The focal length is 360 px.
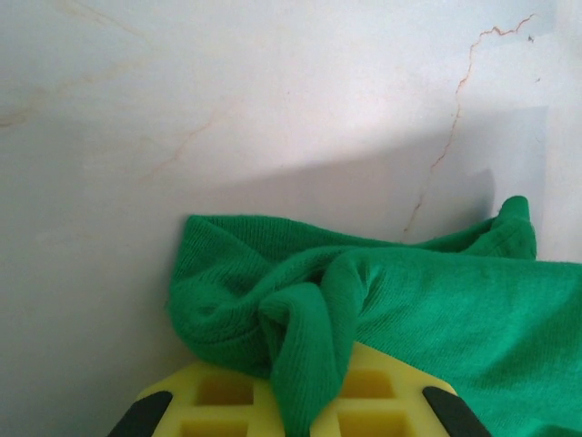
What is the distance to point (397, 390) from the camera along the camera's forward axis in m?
0.06

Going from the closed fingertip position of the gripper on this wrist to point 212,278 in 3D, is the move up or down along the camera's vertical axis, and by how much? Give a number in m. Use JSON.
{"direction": "up", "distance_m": 0.022}

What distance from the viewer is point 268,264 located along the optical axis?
0.281ft

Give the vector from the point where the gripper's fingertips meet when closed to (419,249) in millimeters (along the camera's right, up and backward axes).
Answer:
(35, 26, -9)

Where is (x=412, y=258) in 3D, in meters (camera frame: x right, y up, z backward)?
(0.033, -0.011, -0.097)

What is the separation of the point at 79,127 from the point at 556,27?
25.2cm

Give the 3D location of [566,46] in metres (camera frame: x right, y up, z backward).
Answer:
(0.166, 0.104, -0.215)

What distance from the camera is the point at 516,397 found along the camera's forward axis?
0.12 m

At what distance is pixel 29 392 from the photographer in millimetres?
62

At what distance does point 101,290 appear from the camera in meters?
0.07

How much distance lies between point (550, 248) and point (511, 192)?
3.42 inches

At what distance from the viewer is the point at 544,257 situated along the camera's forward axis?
23.3cm

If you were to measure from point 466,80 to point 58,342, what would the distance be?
0.16 metres

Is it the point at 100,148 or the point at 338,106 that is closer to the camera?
the point at 100,148

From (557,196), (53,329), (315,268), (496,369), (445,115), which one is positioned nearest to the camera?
(53,329)

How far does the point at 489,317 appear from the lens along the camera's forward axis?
0.346 feet

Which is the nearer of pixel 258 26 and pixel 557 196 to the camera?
pixel 258 26

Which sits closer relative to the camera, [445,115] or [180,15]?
[180,15]

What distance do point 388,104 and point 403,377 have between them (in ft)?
0.27

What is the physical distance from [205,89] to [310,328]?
0.174 feet

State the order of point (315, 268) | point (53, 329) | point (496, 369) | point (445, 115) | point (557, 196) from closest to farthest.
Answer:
point (53, 329) < point (315, 268) < point (496, 369) < point (445, 115) < point (557, 196)

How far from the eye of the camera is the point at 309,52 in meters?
0.09

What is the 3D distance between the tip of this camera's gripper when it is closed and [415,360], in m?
0.04

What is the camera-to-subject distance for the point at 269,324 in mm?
67

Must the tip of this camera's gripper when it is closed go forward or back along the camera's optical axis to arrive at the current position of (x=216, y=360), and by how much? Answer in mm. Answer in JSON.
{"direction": "back", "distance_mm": 23}

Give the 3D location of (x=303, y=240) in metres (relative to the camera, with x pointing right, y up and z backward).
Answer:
(0.003, -0.006, -0.093)

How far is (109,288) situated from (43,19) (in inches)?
1.86
